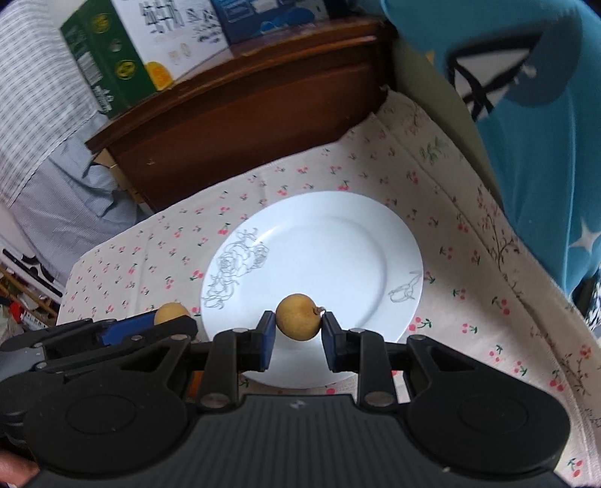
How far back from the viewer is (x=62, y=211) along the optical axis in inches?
19.76

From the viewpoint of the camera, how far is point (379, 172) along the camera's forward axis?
0.31m

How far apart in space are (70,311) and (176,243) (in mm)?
240

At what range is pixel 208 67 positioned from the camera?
0.29 meters

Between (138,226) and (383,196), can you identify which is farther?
(138,226)

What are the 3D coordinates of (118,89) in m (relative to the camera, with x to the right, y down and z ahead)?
(-0.253, -0.231, 0.287)

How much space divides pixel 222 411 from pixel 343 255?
0.702 feet

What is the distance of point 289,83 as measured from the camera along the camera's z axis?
318mm

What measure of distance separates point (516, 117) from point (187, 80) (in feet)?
1.15

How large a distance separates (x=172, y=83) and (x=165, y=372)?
389 mm

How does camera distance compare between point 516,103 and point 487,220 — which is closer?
point 516,103

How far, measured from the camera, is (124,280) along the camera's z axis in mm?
340

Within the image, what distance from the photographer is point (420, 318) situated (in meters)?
0.20

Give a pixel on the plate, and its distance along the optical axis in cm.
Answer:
(323,262), 25.9 cm

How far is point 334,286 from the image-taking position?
240 mm

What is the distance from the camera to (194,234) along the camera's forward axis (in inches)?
13.61

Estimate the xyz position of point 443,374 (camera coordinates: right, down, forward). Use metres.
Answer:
(0.039, 0.032, 0.062)

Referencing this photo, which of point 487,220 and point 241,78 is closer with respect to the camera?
point 487,220
